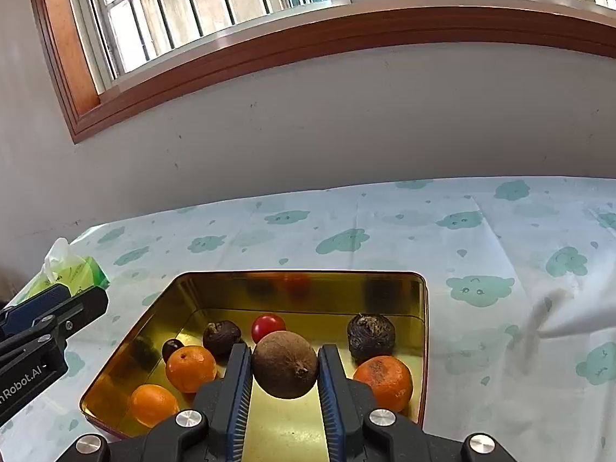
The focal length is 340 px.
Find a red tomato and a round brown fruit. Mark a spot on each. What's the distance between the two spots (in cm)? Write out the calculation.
Red tomato: pixel (259, 322), depth ≈ 27.4 cm
Round brown fruit: pixel (284, 357), depth ≈ 11.2 cm
Gap in the image plane ≈ 2.5 cm
Depth gap = 27.4 − 11.2 = 16.2 cm
Total distance = √(gap in the image plane² + depth gap²) = √(2.5² + 16.2²) = 16.4 cm
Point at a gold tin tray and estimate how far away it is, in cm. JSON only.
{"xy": [284, 448], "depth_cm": 20.4}
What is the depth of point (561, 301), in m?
0.224
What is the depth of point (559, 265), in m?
0.260
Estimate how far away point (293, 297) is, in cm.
30.1
